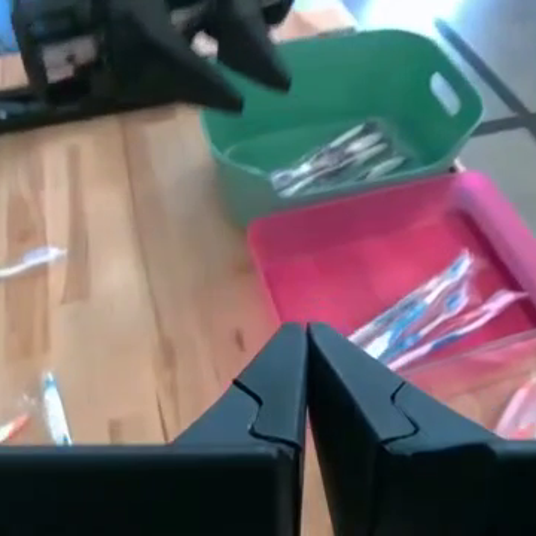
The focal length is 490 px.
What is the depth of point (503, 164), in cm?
178.4
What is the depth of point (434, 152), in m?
0.56
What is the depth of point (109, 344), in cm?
45.1
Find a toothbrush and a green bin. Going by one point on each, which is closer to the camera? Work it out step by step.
Toothbrush: at (503, 298), depth ≈ 45.9 cm
Green bin: at (378, 75), depth ≈ 57.5 cm
Compare the depths: 45.9 < 57.5
Answer: toothbrush
